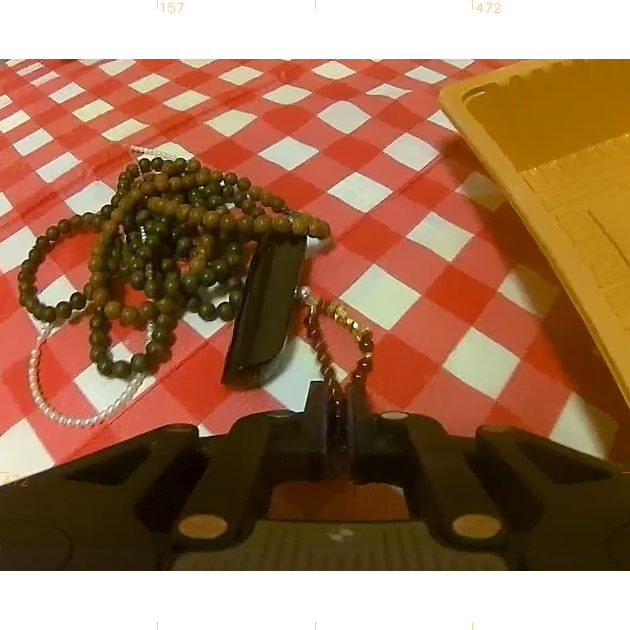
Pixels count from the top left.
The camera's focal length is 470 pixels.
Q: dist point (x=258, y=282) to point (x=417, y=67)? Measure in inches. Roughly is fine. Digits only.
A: 11
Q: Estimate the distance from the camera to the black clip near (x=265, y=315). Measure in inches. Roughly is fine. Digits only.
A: 7
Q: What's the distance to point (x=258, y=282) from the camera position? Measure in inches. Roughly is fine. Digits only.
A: 7
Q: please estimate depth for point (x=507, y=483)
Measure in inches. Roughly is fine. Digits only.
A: 3
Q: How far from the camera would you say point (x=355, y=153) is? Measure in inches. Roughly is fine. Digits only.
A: 11
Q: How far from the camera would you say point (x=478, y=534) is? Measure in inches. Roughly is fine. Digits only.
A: 2
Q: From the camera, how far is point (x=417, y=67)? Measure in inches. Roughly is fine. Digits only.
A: 14
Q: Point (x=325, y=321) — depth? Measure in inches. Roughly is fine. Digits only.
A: 8
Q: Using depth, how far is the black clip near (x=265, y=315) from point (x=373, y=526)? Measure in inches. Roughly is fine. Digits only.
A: 5
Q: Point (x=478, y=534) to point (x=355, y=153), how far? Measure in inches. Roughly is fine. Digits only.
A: 10
